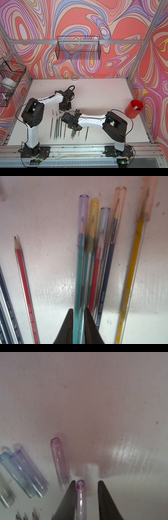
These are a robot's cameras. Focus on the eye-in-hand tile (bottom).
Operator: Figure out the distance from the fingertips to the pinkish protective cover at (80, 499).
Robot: 2.1 cm
